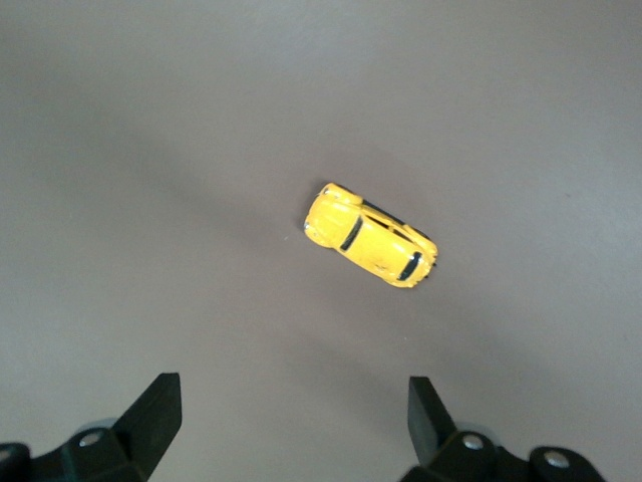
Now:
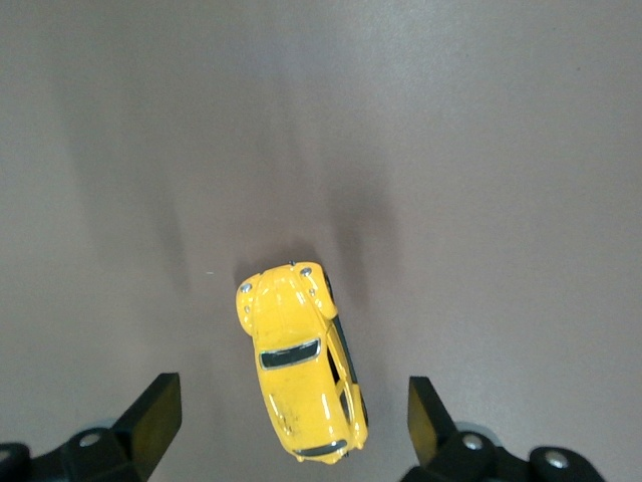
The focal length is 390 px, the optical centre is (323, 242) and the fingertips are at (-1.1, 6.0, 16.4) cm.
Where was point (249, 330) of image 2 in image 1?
[325, 243]
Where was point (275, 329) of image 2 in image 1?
[335, 230]
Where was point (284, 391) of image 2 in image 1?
[364, 251]
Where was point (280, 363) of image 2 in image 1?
[350, 242]
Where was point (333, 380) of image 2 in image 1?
[384, 228]
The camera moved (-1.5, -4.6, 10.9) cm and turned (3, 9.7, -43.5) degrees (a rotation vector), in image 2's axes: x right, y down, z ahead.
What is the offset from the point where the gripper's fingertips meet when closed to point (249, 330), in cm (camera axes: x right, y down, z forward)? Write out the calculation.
In image 1: (325, 243)
Lens distortion: small
Corrected for the turn = (325, 243) rotated by (-3, -9.7, 43.5) degrees = (256, 239)
Parallax in y = 239 - 330 = -91 px
Pixels from centre = 239 - 242 = -3 px
Depth = (focal length * move down - pixels from centre * move ahead) / parallax = (390 * (-4.6) - (-3) * 10.9) / (-91) = (-1794 - (-32.7)) / (-91) = -1761.3 / (-91) = 19.4 cm
Right of the camera = (x - centre x) * depth / focal length = (249 - 323) * 19.4 / 390 = -3.7 cm
Down from the camera = (y - centre y) * depth / focal length = (330 - 242) * 19.4 / 390 = 4.4 cm
Offset = (right, down, depth) - fingertips = (-3.7, 4.4, 19.4) - (-1.1, 6.0, 16.4) = (-2.6, -1.6, 3.0) cm
Would closing now pinch that exact spot? no
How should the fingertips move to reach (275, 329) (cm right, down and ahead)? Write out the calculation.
In image 1: (335, 230)
Lens distortion: small
Corrected for the turn = (335, 230) rotated by (-3, -9.7, 43.5) degrees = (272, 236)
Parallax in y = 236 - 329 = -93 px
Pixels from centre = 236 - 242 = -6 px
Depth = (focal length * move down - pixels from centre * move ahead) / parallax = (390 * (-4.6) - (-6) * 10.9) / (-93) = (-1794 - (-65.4)) / (-93) = -1728.6 / (-93) = 18.6 cm
Right of the camera = (x - centre x) * depth / focal length = (275 - 323) * 18.6 / 390 = -2.3 cm
Down from the camera = (y - centre y) * depth / focal length = (329 - 242) * 18.6 / 390 = 4.1 cm
Offset = (right, down, depth) - fingertips = (-2.3, 4.1, 18.6) - (-1.1, 6.0, 16.4) = (-1.2, -1.9, 2.2) cm
Would closing now pinch that exact spot? no
